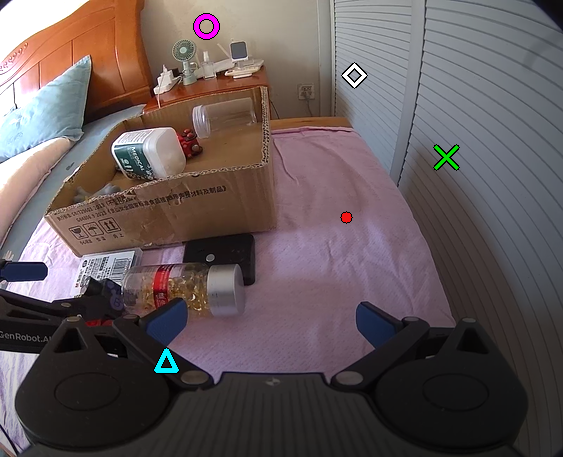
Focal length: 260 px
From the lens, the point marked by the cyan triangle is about 64 millimetres away.
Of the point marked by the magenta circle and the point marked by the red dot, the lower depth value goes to the point marked by the red dot.
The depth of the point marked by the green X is 388 millimetres.
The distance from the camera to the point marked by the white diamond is 833 millimetres.
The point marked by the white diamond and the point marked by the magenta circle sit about 707 millimetres from each other.
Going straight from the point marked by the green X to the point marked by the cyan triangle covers 514 millimetres.
